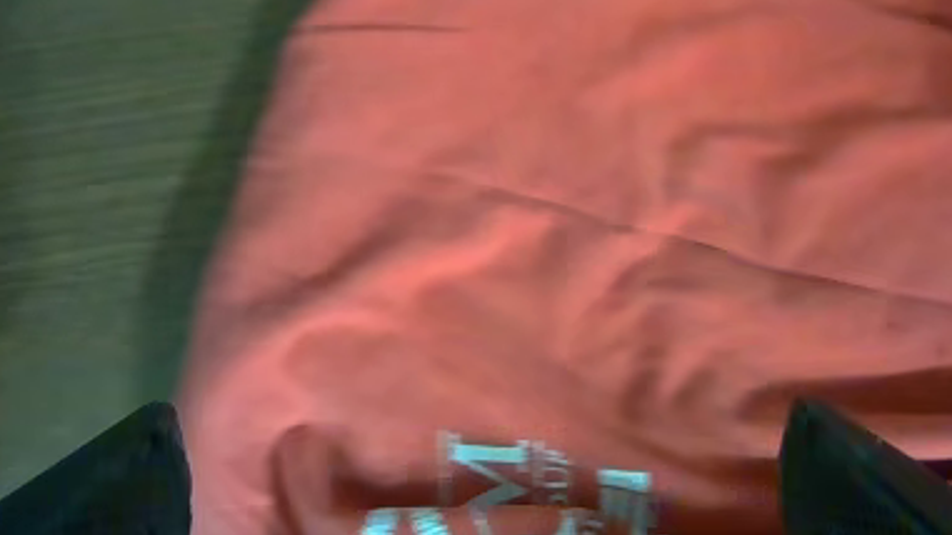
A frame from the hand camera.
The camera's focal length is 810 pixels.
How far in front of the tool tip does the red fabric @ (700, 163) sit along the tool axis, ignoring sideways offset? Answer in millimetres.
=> 167 mm ahead.
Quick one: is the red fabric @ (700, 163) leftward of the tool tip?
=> No.
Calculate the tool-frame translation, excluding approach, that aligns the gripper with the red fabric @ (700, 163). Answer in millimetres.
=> You'd move 69 mm to the right and 47 mm down.
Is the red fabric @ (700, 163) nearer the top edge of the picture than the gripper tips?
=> Yes.
